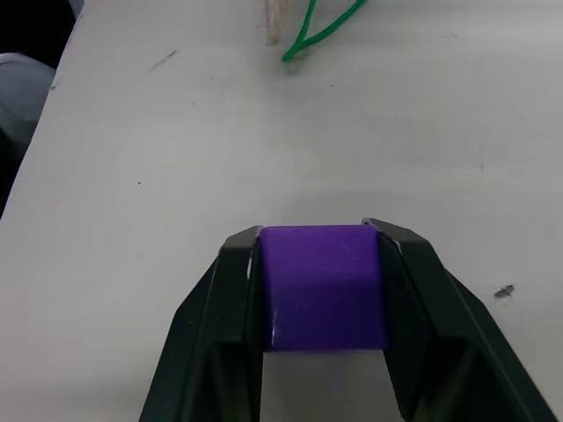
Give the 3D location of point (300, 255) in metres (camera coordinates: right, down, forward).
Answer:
(0.004, 0.011, 0.081)

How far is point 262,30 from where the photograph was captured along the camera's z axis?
151 millimetres

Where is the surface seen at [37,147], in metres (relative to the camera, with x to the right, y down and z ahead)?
(-0.092, -0.023, 0.128)

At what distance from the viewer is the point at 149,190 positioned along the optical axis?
0.12m

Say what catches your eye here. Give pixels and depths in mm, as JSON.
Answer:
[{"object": "purple block", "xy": [324, 287], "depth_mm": 76}]

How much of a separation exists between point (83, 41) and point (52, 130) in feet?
0.16

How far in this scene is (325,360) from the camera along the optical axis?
0.286ft

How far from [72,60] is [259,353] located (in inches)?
5.91

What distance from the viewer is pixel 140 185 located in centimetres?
11.9

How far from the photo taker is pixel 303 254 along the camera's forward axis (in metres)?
0.08

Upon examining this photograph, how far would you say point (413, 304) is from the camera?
0.212 ft

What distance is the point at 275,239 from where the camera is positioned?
0.08 metres

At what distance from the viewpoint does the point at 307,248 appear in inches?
3.22

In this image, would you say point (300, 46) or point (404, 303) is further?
point (300, 46)

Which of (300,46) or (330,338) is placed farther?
(300,46)

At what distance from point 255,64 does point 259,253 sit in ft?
0.31

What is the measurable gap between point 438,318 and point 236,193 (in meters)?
0.07
